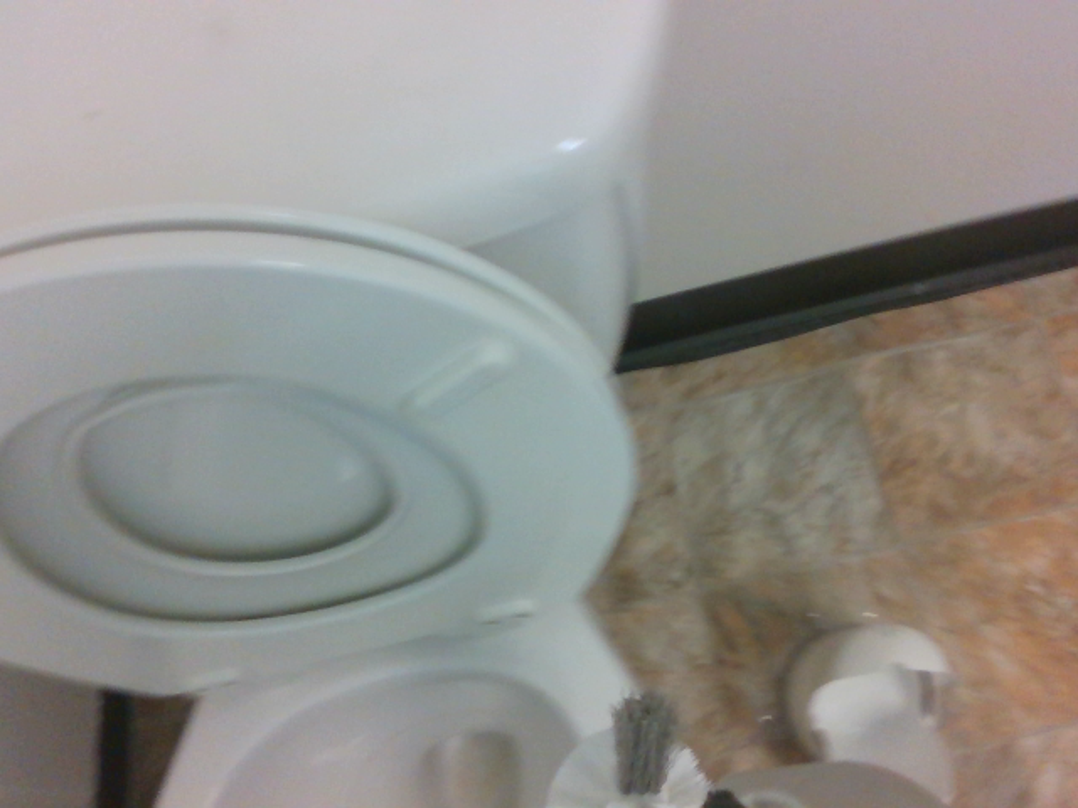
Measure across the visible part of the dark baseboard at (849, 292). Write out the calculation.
True size ~ 6.7 cm
Edges: (840, 254), (855, 316)
Size in the image = sqrt((855 - 840)**2 + (316 - 254)**2) = 64 px
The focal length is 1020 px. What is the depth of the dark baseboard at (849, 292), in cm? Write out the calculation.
Distance from the camera = focal length * true size / size in the image = 1020 * 6.7 / 64 = 106.8 cm
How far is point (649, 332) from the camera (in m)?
1.095
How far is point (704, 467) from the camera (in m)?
1.044
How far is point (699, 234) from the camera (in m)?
0.963
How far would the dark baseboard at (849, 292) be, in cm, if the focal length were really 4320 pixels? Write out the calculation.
Distance from the camera = focal length * true size / size in the image = 4320 * 6.7 / 64 = 452.2 cm
